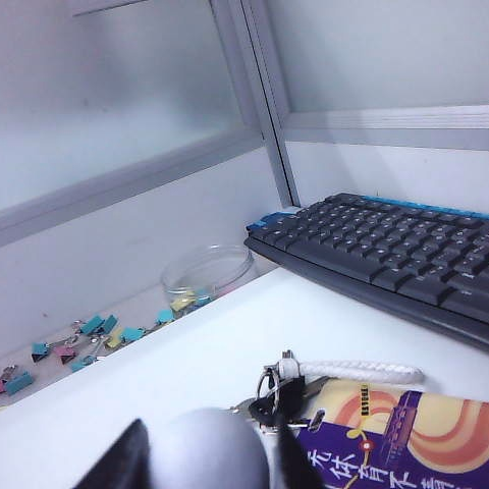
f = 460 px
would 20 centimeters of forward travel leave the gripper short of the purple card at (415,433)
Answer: no
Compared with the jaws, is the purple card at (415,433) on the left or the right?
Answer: right
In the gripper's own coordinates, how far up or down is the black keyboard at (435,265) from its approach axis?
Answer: down: 10.6 centimeters
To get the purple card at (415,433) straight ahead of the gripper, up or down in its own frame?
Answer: down
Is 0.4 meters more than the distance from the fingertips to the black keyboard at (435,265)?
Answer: yes
